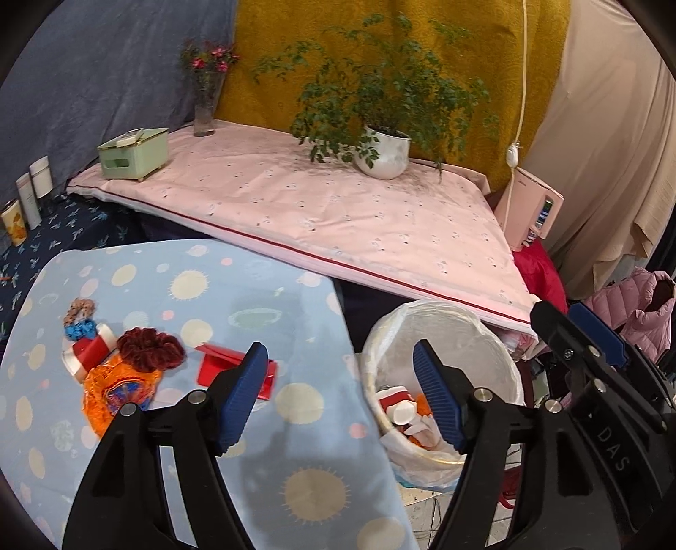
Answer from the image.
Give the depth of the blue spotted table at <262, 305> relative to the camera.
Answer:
0.36 m
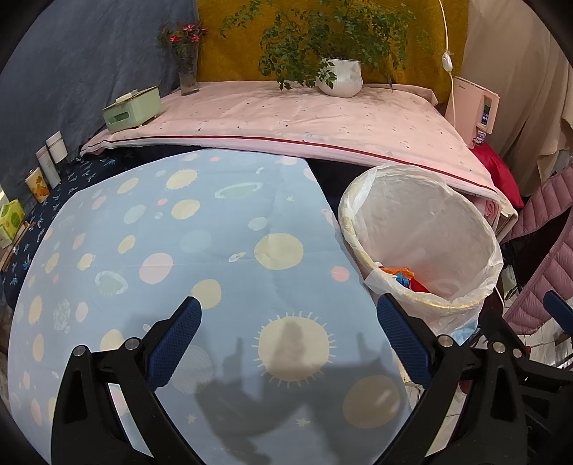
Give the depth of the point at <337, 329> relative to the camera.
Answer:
0.18 m
